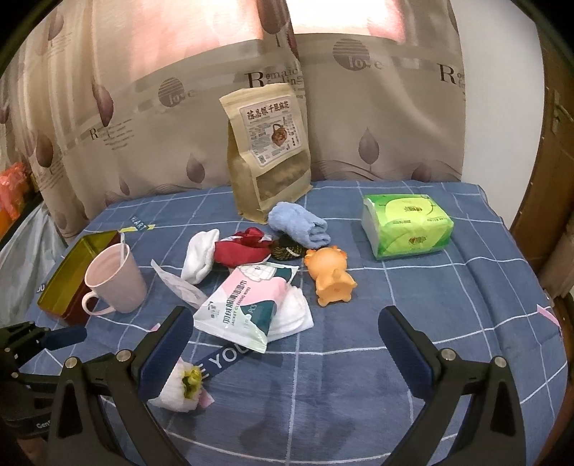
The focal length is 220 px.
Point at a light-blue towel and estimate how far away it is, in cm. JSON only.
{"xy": [287, 217], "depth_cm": 34.5}
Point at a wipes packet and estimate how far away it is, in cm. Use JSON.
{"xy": [238, 314], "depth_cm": 20.6}
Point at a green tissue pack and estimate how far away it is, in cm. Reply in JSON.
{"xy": [399, 224], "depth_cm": 27.8}
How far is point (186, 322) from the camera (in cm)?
9.3
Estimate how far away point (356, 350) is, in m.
0.215
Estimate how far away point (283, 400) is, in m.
0.181
